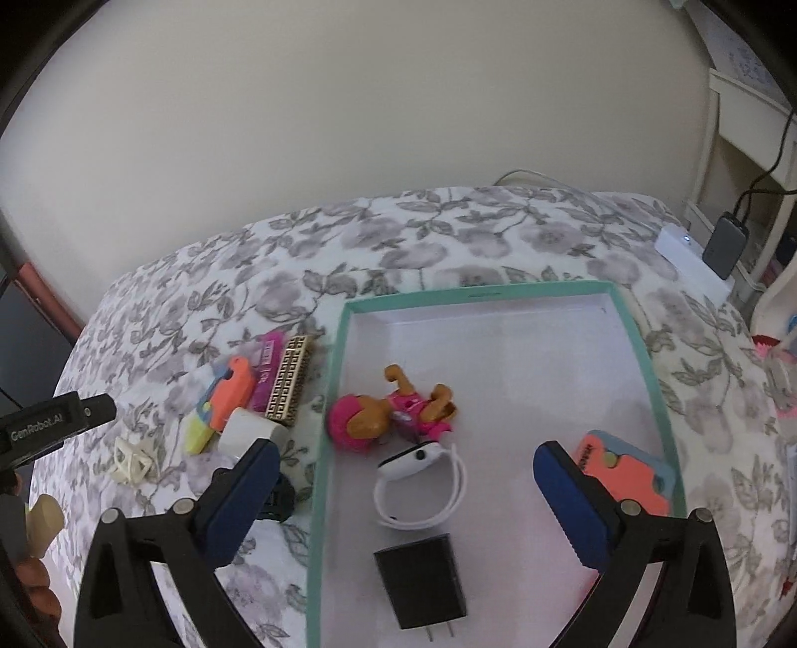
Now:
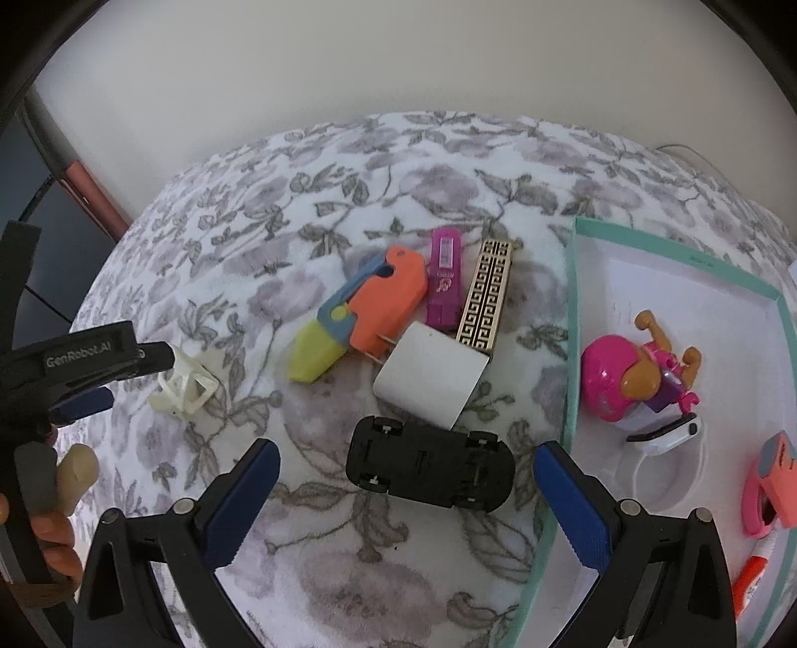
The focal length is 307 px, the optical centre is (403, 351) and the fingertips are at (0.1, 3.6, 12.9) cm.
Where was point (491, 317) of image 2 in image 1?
[286, 396]
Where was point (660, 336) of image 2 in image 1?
[404, 383]
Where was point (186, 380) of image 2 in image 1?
[130, 459]
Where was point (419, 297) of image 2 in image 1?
[250, 389]
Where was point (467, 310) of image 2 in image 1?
[273, 393]
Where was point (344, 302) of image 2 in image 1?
[209, 399]
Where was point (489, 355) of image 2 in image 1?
[283, 422]
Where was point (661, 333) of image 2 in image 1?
[406, 380]
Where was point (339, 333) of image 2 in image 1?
[207, 420]
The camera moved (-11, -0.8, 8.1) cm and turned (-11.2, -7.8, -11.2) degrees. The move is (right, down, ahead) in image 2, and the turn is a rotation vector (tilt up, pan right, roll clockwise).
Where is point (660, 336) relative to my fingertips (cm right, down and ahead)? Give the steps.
In image 1: (404, 383)
Lens distortion: too large to triangulate
Depth ~ 12.1 cm
Right of the camera ~ 13.7 cm
Down from the camera ~ -0.8 cm
From the fingertips = (right, down, depth) - fingertips = (13.7, -0.8, 12.1) - (0.1, 3.6, 12.9) = (13.6, -4.4, -0.8) cm
Is that point where the fingertips would close? no
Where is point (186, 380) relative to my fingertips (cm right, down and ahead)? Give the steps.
In image 1: (130, 459)
Lens distortion: too large to triangulate
Depth ~ 17.2 cm
Right of the camera ~ -15.0 cm
Down from the camera ~ 2.0 cm
From the fingertips = (right, down, depth) - fingertips = (-15.0, 2.0, 17.2) - (0.1, 3.6, 12.9) = (-15.1, -1.6, 4.3) cm
Is that point where the fingertips would close? no
